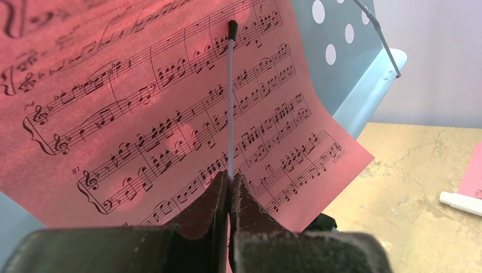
To move the light-blue music stand at pixel (x=347, y=74) farther from the frame's centre, would a right or left pan of the camera help?
Answer: left
Which direction, left or right, do you sweep the pink sheet-music page at pixel (x=142, y=114) to get it closer to the gripper, as the camera sees it?
Answer: right
